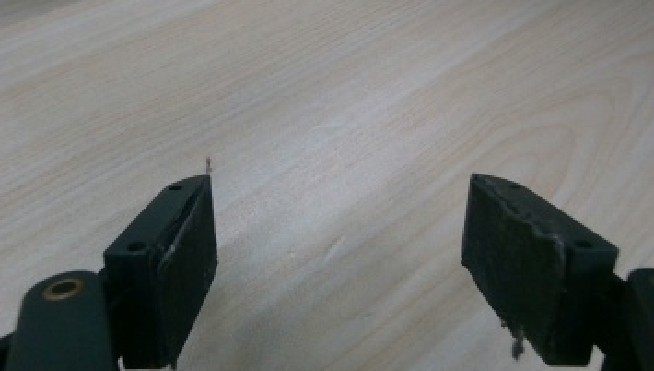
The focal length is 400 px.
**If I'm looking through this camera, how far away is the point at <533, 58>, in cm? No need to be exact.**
From the viewpoint of this photo, the point at <533, 58> is 17 centimeters away.

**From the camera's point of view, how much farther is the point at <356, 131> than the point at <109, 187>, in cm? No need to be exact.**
The range offset of the point at <356, 131> beyond the point at <109, 187> is 2 centimeters.

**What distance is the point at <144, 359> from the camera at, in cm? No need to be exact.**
The photo places the point at <144, 359> at a depth of 6 centimeters.

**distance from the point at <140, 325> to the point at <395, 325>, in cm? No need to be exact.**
The 3D distance between the point at <140, 325> and the point at <395, 325> comes to 8 centimeters.

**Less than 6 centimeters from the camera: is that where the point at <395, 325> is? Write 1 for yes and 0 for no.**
0

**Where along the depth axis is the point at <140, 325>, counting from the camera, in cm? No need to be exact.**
The point at <140, 325> lies at roughly 6 centimeters from the camera.

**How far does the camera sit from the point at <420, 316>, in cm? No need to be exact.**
The point at <420, 316> has a depth from the camera of 12 centimeters.

